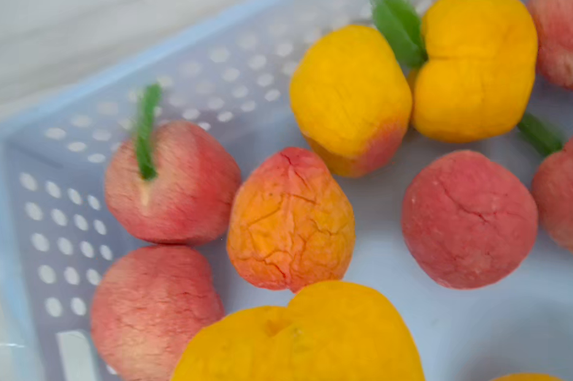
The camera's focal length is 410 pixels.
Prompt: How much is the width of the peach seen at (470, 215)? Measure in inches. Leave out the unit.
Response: 2.1

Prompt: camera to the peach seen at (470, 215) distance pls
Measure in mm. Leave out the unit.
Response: 166

